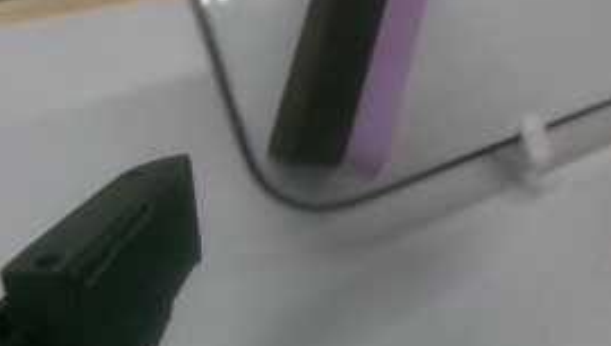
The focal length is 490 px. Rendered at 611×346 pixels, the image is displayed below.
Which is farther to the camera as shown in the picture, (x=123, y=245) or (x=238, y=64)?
(x=238, y=64)

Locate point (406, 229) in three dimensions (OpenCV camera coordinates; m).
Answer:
(0.045, 0.025, 0.214)

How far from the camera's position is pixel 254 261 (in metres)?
0.208

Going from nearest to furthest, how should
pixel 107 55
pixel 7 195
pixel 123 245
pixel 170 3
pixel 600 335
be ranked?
pixel 123 245
pixel 600 335
pixel 7 195
pixel 107 55
pixel 170 3

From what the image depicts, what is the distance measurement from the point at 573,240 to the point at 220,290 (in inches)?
5.89

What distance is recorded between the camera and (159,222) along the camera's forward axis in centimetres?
8.1

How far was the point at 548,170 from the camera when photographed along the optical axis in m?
0.231

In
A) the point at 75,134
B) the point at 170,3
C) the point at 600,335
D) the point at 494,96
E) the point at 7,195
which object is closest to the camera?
the point at 600,335

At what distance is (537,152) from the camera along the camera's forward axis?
8.16 inches

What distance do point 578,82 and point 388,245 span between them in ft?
0.392

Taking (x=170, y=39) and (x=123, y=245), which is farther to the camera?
(x=170, y=39)

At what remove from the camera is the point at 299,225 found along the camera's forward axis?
0.219m

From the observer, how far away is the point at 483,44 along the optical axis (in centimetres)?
20.3

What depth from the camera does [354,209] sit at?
0.223 metres

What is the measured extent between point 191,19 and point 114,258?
1.007ft

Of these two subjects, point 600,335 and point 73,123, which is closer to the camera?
point 600,335

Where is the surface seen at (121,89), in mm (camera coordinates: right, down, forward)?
(-106, -49, 296)

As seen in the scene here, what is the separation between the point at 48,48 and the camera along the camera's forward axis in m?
0.330

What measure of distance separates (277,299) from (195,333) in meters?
0.031

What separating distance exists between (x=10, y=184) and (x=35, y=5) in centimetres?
24.1

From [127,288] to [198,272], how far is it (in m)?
0.137

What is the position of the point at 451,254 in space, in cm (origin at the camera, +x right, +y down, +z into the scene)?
(6.2, 3.4, 20.3)

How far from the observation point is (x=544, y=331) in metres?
0.177
